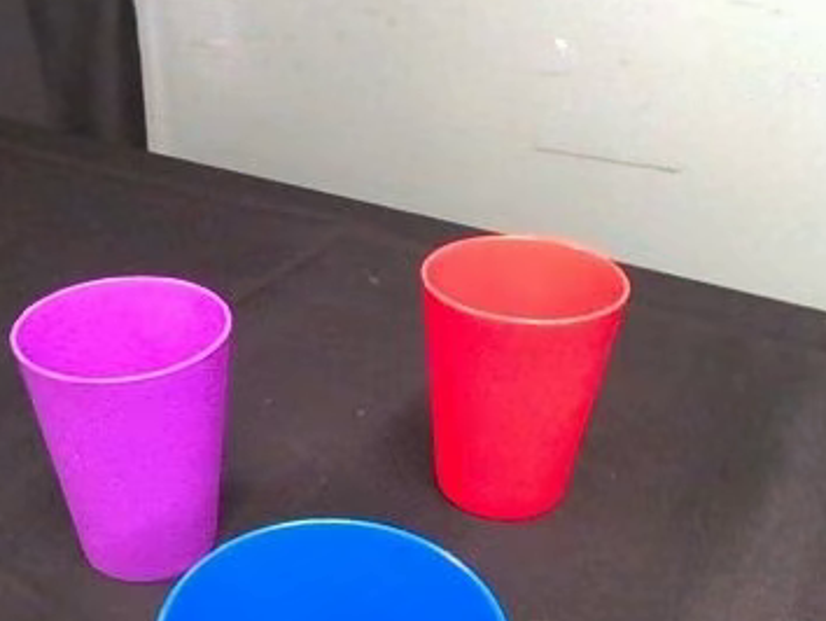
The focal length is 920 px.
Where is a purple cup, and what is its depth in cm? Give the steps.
Position in the image: (122, 356)
Edges: (102, 571), (125, 278)
Size in pixels = sqrt((125 - 102)^2 + (571 - 278)^2) = 294 px
Physical size ≈ 9.3 cm
Depth = focal length * physical size / size in pixels = 920 * 9.3 / 294 = 29.1 cm
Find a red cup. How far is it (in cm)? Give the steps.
Position in the image: (542, 281)
Edges: (525, 236), (525, 517)
Size in pixels = 517 - 236 = 281 px
Physical size ≈ 9.5 cm
Depth = focal length * physical size / size in pixels = 920 * 9.5 / 281 = 31.1 cm
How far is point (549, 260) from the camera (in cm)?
31.4
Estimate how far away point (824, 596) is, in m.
0.28
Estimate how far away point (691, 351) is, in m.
0.41
